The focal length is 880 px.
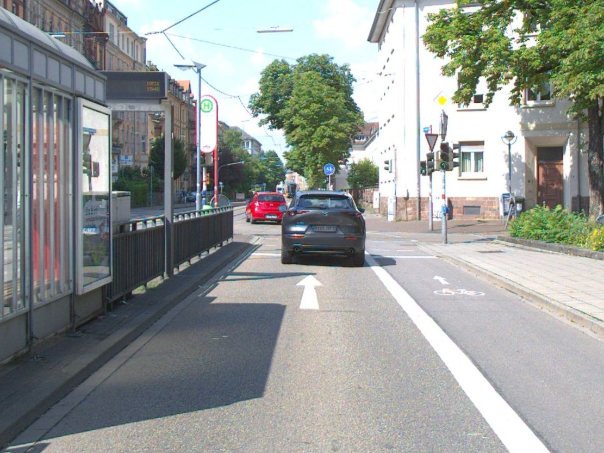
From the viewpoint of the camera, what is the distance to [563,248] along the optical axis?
2020 cm

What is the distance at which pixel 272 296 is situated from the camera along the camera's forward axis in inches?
511

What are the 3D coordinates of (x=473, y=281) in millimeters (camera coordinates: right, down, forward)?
(3039, 929, 15465)

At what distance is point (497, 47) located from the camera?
31.1 metres

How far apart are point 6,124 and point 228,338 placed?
11.0 ft

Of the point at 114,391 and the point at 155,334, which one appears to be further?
the point at 155,334

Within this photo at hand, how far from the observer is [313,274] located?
53.5ft

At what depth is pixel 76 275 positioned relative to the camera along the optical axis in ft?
28.5

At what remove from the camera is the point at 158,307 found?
427 inches

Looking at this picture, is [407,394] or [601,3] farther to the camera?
[601,3]

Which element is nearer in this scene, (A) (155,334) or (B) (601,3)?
(A) (155,334)

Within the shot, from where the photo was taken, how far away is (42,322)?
7.74m

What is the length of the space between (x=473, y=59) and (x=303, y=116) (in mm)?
36771

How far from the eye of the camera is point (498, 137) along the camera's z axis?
3898 centimetres

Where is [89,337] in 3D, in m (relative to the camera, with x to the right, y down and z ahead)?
(-2.08, 1.04, 8.79)

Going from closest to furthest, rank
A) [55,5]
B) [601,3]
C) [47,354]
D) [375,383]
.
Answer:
[375,383], [47,354], [601,3], [55,5]

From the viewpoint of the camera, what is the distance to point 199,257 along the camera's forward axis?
18227mm

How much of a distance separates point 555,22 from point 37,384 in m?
28.4

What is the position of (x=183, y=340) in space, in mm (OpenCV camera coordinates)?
(-1195, 1094, 9011)

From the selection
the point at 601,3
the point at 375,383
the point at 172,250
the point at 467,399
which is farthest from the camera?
the point at 601,3

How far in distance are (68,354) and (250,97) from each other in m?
72.2

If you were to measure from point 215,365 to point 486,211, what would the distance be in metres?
32.8

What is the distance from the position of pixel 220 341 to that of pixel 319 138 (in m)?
60.0
